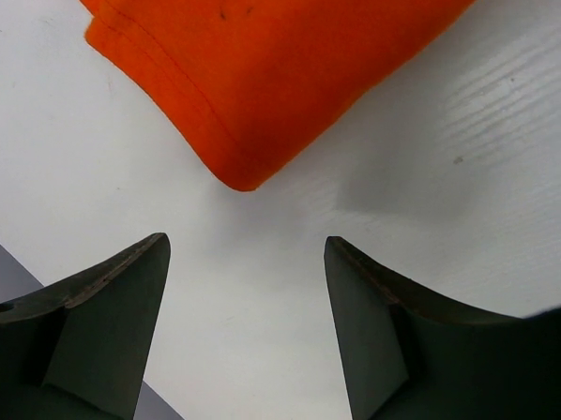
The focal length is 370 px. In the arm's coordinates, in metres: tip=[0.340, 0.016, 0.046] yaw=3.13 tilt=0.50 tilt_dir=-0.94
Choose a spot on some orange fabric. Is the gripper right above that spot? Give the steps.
Orange fabric: at (254, 58)
Where the gripper would land: (269, 207)
Error right in the image ~ -0.001 m
Error up in the image ~ 0.068 m
Image right, in the arm's axes = (cos(yaw), sin(yaw)) = (cos(3.13), sin(3.13)) = (-1.000, 0.012)
Image up, in the arm's axes = (-sin(yaw), cos(yaw)) = (-0.012, -1.000)
Move = error right * image right + error up * image up = -0.001 * (-1.000, 0.012) + 0.068 * (-0.012, -1.000) = (0.000, -0.068) m
New position = tip + move = (0.340, 0.016) + (0.000, -0.068) = (0.340, -0.052) m
Distance to move = sqrt(0.000**2 + (-0.068)**2) = 0.068 m
Lined up (within 0.02 m)? 0.068 >= 0.02, so no
